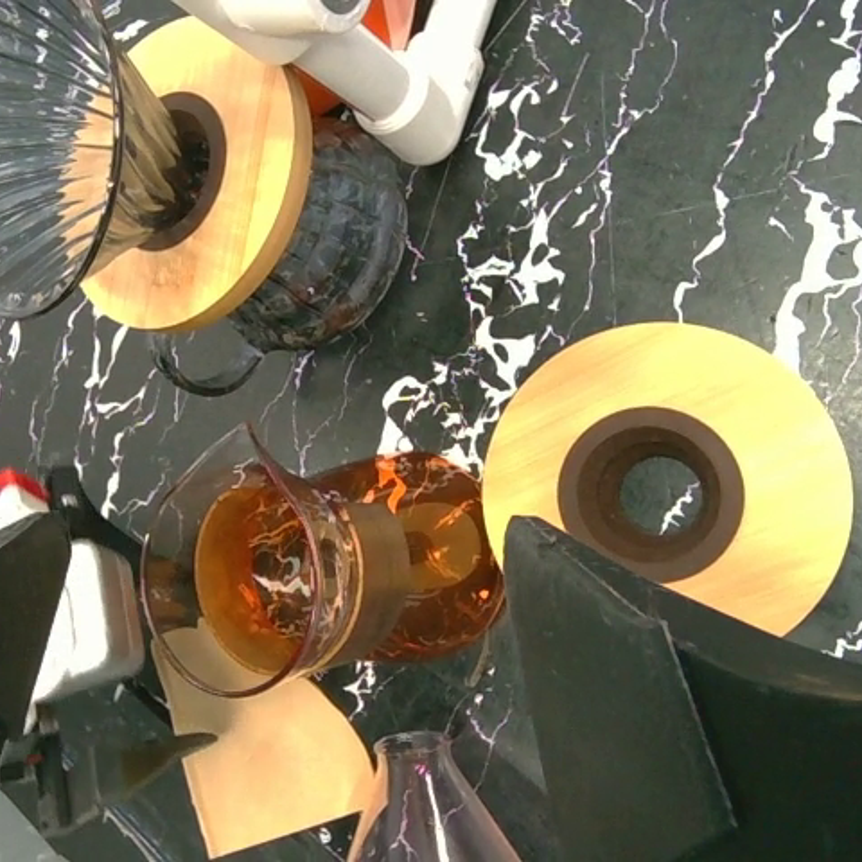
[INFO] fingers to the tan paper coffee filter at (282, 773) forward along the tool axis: 3.5 cm
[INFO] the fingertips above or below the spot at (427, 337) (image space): below
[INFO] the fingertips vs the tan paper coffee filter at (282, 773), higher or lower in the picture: higher
